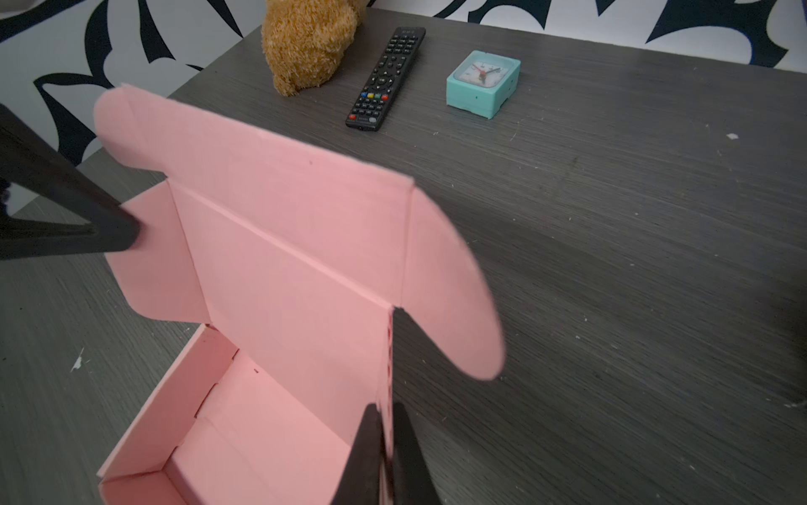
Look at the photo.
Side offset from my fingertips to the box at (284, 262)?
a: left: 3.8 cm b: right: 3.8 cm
a
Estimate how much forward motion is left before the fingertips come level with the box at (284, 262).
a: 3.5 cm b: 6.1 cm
a
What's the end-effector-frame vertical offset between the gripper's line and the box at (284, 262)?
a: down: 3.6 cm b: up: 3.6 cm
b
